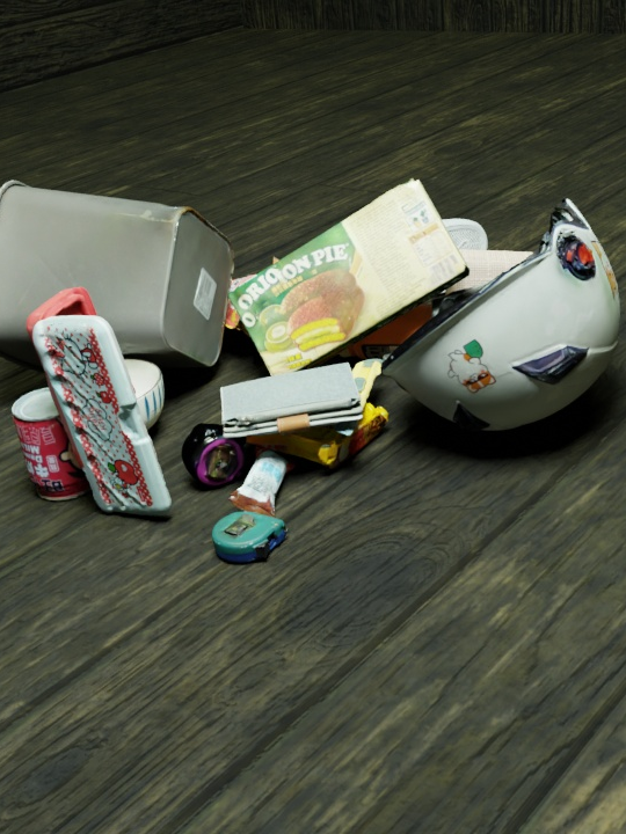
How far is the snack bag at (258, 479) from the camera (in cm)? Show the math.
Edges: (268, 450), (250, 511)
True size ≈ 5.9 cm
Size in the image = sqrt((268 - 250)^2 + (511 - 450)^2) = 64 px
Focal length ≈ 1060 px
Distance = focal length * true size / size in the image = 1060 * 5.9 / 64 = 97.7 cm
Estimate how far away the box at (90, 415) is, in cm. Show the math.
Edges: (60, 291), (138, 515)
True size ≈ 21.5 cm
Size in the image = sqrt((138 - 60)^2 + (515 - 291)^2) = 237 px
Distance = focal length * true size / size in the image = 1060 * 21.5 / 237 = 96.2 cm
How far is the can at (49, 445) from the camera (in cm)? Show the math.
Edges: (23, 395), (67, 500)
True size ≈ 11.0 cm
Size in the image = sqrt((67 - 23)^2 + (500 - 395)^2) = 114 px
Distance = focal length * true size / size in the image = 1060 * 11.0 / 114 = 102.3 cm
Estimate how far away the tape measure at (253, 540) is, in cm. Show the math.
Edges: (211, 537), (286, 537)
True size ≈ 6.4 cm
Size in the image = 286 - 211 = 75 px
Distance = focal length * true size / size in the image = 1060 * 6.4 / 75 = 90.5 cm
